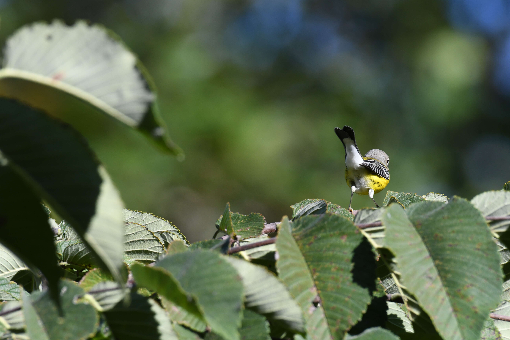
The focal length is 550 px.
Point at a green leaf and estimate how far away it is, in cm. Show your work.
Position in the image: (268, 295)
Edge pixels: (230, 257), (303, 331)
Span in pixels = √((303 - 230)² + (331 - 257)²) = 104 px
Actual span ≈ 9.4 cm
Depth = focal length × actual span / span in pixels = 550 × 9.4 / 104 = 49.7 cm
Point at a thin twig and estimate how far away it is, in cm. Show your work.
Position in the image: (252, 245)
Edge pixels: (228, 251), (276, 239)
Span in pixels = √((276 - 228)² + (251 - 239)²) = 49 px
Actual span ≈ 4.8 cm
Depth = focal length × actual span / span in pixels = 550 × 4.8 / 49 = 53.9 cm
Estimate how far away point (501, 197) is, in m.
0.534
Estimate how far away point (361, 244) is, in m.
0.517
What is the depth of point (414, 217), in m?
0.527
